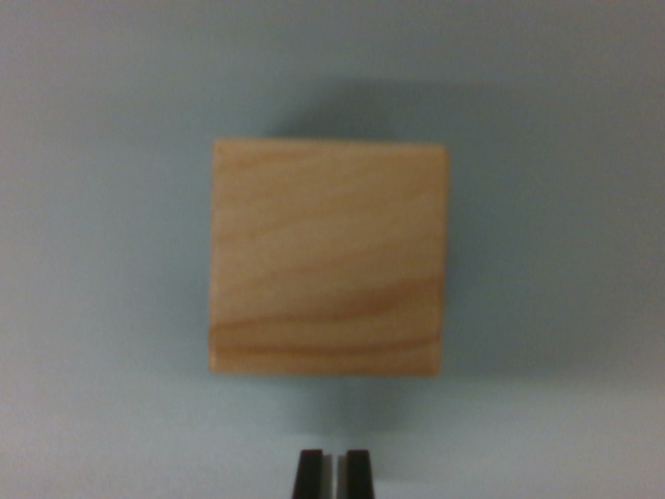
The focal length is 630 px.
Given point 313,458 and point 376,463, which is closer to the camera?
point 313,458

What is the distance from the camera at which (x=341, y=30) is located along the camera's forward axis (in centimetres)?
15.4

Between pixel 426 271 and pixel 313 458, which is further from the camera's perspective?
pixel 313 458

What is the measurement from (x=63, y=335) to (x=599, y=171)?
139mm

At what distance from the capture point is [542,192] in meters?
0.160

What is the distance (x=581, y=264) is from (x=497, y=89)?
49 millimetres

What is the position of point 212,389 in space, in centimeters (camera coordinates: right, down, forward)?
(-3.2, 3.4, 16.2)

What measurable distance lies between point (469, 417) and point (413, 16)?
0.334 feet

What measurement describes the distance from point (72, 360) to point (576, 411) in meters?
0.129

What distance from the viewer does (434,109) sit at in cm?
15.7

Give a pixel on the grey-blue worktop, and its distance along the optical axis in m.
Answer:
[94, 260], 0.157 m

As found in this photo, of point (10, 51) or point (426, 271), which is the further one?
point (10, 51)

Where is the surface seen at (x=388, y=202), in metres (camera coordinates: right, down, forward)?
(0.010, -0.010, 0.120)

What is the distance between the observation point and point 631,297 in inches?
6.44

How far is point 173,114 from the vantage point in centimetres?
15.5

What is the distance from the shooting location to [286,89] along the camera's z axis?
0.509 feet

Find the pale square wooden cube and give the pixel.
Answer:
(329, 258)

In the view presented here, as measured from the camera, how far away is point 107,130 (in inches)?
6.08

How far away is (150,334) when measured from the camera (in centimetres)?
16.0
